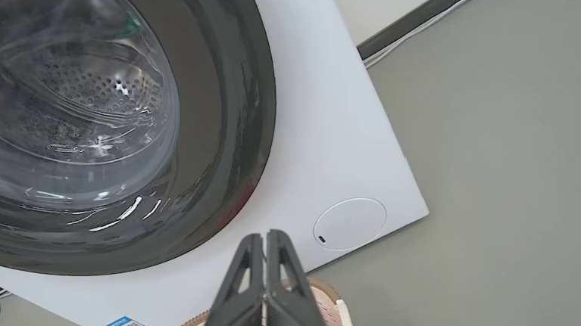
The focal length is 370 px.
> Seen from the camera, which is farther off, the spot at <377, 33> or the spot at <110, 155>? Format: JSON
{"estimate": "spot at <377, 33>"}
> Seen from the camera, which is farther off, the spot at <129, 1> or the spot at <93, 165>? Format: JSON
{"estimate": "spot at <93, 165>"}
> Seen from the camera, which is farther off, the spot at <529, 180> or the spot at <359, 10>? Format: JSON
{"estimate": "spot at <359, 10>"}
